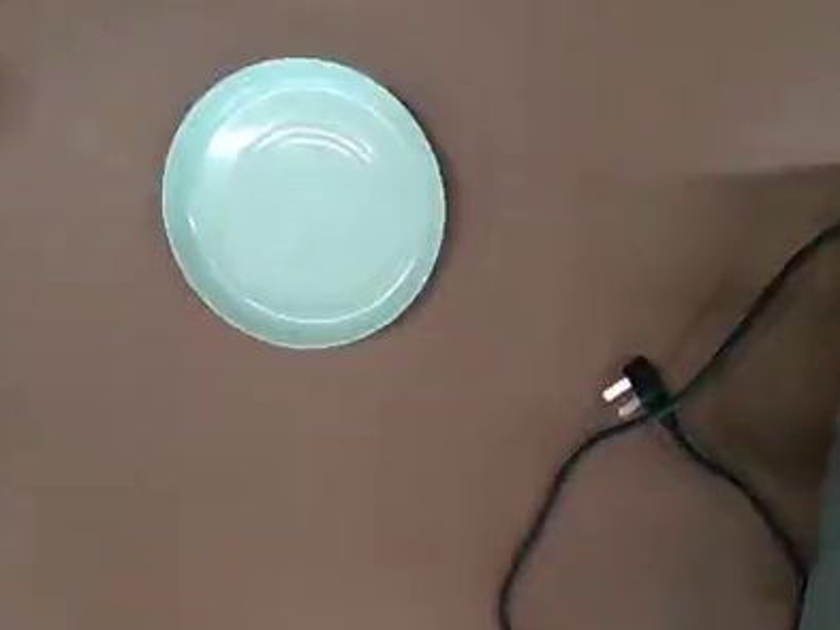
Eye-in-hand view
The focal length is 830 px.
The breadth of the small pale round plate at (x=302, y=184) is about 18.5cm.
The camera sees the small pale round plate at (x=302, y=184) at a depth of 54.6cm.
